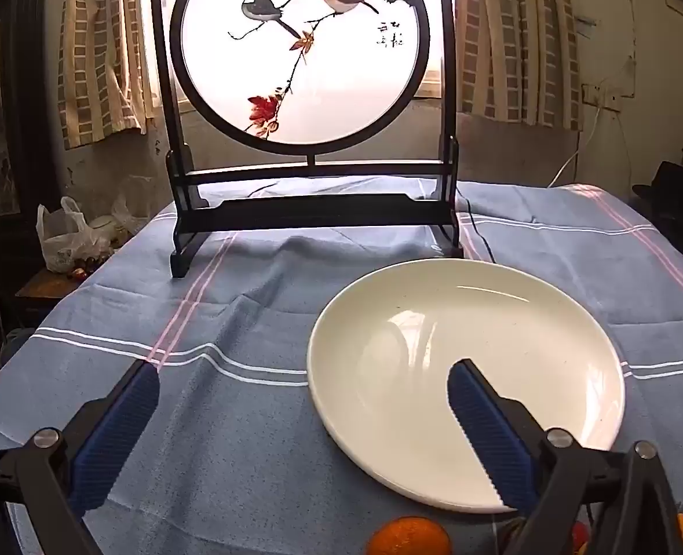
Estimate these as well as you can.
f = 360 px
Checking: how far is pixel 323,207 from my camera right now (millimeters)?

441

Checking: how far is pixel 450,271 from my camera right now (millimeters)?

348

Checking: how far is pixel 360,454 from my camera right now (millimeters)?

183

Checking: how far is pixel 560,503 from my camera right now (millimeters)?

51

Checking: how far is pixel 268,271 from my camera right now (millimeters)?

387

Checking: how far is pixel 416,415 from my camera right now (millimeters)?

232

